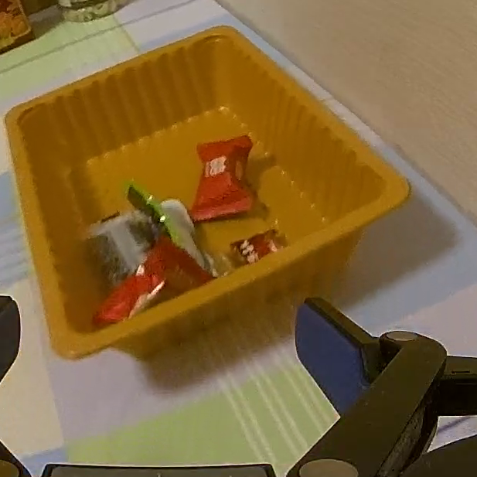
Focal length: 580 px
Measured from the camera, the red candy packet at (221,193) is 40.2 cm away.
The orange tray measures 21.3 cm across.
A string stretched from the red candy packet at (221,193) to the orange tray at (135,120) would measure 13.4 cm.
